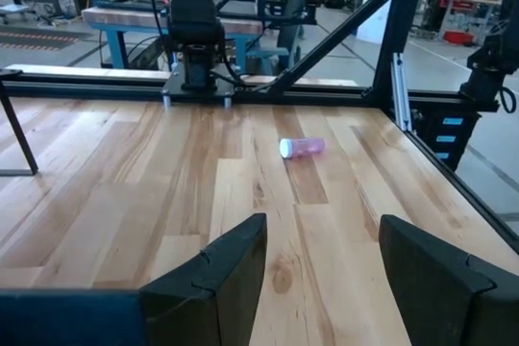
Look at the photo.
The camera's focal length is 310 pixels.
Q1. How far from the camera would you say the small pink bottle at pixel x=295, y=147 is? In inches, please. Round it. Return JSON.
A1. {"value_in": 17}

